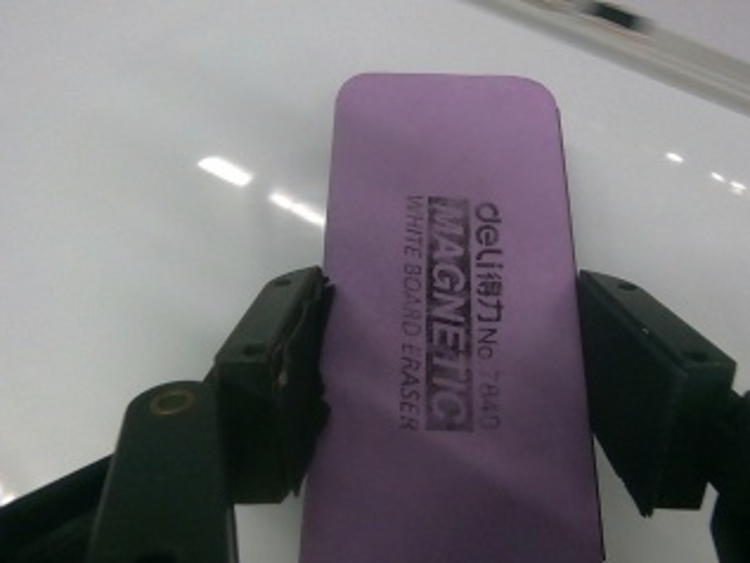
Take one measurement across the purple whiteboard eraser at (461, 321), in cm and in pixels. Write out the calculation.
True span ≈ 4.2 cm
Opposite edges: (330, 321), (576, 321)
Span in the image = 576 − 330 = 246 px
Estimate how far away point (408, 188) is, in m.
0.097
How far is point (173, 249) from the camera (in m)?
0.130
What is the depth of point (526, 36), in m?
0.156
